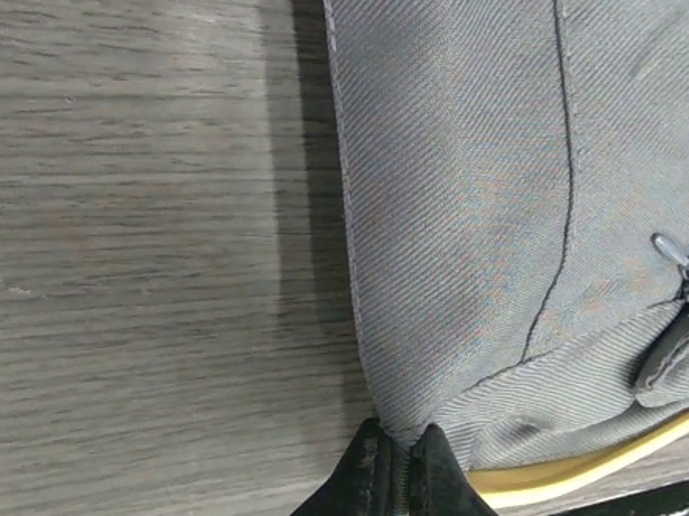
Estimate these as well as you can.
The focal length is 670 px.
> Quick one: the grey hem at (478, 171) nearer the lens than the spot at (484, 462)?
yes
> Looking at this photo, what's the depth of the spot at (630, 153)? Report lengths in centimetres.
It's about 16.2 centimetres away.
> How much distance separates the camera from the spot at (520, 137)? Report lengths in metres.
Its depth is about 0.149 metres.
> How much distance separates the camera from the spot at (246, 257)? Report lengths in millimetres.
Estimated at 149 millimetres.
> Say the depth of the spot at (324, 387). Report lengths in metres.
0.175 metres from the camera.
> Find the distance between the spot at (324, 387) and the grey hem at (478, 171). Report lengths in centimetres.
The distance is about 6.9 centimetres.
